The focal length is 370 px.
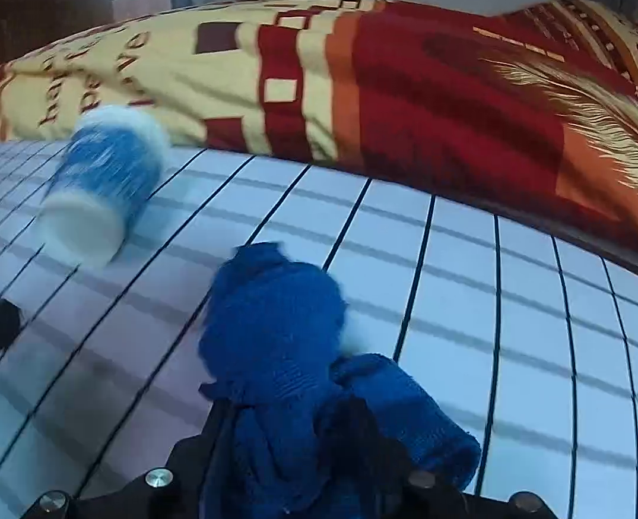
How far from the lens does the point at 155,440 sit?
11.3 centimetres

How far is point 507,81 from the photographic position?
0.776ft

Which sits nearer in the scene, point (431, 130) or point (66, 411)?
point (66, 411)

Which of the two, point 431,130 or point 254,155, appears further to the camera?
point 254,155

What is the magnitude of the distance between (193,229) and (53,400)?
0.12 m

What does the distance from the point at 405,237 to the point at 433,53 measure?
170mm

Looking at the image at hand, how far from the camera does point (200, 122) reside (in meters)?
0.30

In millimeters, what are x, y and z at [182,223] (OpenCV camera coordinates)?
(-82, -23, 210)

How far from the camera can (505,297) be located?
0.17 m

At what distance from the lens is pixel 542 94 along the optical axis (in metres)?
0.23

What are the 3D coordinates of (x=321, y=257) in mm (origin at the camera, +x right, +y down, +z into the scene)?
(2, -1, 189)

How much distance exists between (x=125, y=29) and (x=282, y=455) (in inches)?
18.00

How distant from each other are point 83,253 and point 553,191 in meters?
0.32

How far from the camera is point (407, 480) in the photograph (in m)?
0.07

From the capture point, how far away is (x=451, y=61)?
0.25m

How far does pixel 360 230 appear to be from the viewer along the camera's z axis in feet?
0.68

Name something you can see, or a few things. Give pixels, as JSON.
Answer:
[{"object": "crumpled blue cloth", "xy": [278, 357]}]

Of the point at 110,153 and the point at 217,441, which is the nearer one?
the point at 217,441
